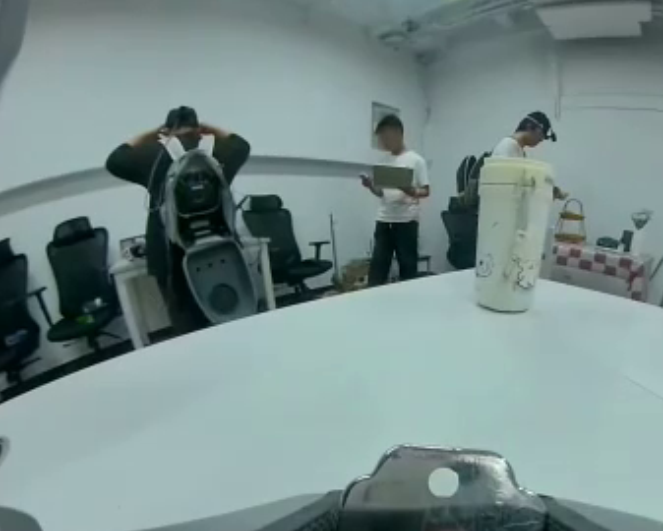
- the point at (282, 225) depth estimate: 2981 mm
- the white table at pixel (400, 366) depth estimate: 206 mm
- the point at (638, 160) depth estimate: 1832 mm
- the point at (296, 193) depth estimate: 3264 mm
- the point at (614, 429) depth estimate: 95 mm
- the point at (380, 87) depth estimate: 3494 mm
